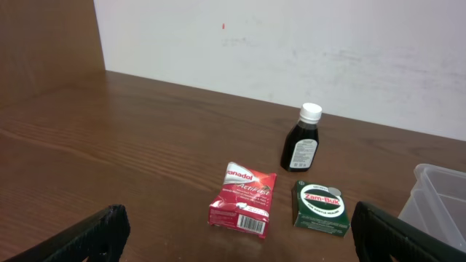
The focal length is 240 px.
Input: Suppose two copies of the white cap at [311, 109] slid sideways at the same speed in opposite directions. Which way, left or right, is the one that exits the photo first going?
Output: Right.
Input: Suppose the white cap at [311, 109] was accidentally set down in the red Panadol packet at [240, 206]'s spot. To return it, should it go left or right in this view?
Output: Right.
